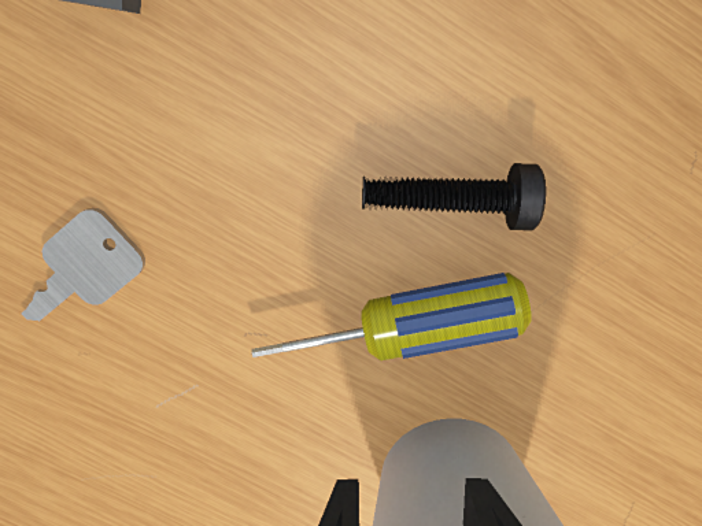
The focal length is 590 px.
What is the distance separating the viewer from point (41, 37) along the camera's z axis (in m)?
0.17

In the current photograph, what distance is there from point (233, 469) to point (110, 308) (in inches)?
2.83

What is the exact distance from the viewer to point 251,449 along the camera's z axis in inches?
8.21

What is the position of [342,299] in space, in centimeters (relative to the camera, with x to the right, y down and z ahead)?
(-0.3, 1.2, 19.0)

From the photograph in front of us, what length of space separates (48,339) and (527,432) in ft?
0.54

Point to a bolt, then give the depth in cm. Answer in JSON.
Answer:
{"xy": [468, 195], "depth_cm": 16.4}

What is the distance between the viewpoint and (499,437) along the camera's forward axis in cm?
19.9

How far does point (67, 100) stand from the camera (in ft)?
0.56

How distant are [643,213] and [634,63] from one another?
0.04 metres

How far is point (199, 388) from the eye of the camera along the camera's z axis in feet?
0.66

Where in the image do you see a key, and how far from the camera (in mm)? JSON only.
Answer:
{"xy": [87, 263], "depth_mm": 184}

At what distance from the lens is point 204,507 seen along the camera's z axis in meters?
0.22

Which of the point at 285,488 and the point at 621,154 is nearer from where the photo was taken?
the point at 621,154

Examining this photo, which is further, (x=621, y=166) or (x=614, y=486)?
(x=614, y=486)

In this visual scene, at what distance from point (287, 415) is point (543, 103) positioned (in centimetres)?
13.0

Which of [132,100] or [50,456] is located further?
[50,456]

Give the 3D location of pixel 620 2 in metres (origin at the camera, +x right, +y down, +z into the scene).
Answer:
(0.073, -0.071, 0.160)

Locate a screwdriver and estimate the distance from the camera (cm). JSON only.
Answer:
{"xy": [433, 319], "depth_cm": 16.9}

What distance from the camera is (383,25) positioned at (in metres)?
0.16

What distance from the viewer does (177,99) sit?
171mm
